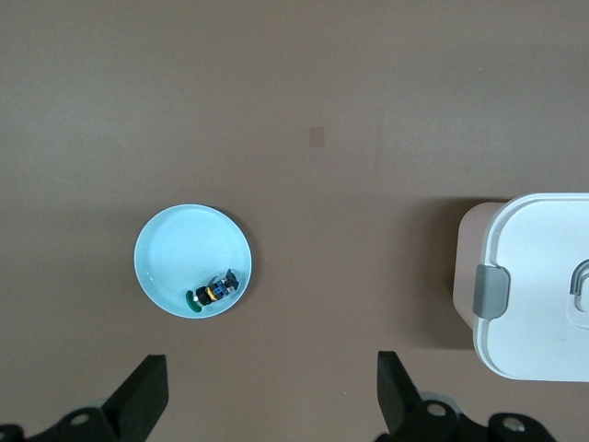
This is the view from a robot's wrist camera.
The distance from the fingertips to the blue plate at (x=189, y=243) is 429 mm.
